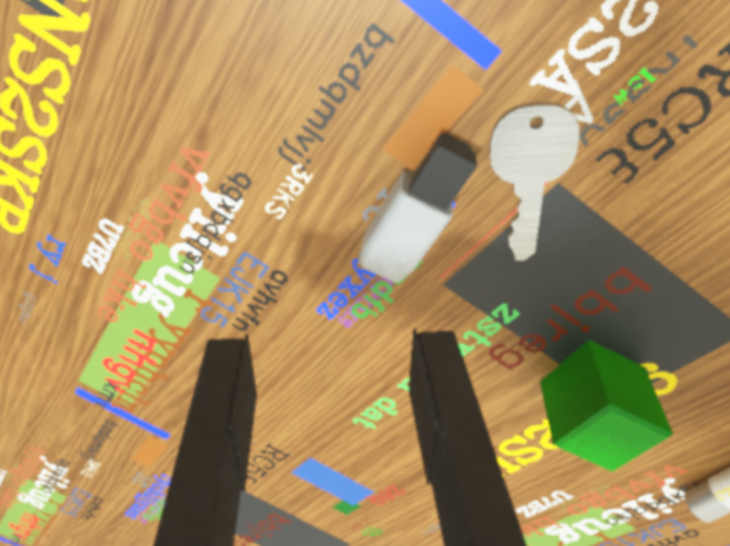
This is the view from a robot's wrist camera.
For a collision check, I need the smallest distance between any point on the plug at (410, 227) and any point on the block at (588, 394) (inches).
3.0
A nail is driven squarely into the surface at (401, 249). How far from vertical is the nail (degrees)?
0
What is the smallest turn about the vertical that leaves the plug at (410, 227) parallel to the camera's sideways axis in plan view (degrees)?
63
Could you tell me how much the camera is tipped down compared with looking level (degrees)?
53
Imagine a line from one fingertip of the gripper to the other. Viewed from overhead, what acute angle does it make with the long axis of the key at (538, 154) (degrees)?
85
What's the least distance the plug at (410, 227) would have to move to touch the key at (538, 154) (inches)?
0.2
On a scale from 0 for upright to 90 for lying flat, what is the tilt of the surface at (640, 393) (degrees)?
0
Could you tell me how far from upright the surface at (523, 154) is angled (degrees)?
90
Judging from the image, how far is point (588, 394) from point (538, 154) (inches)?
3.5
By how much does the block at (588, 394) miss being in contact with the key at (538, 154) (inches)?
1.8
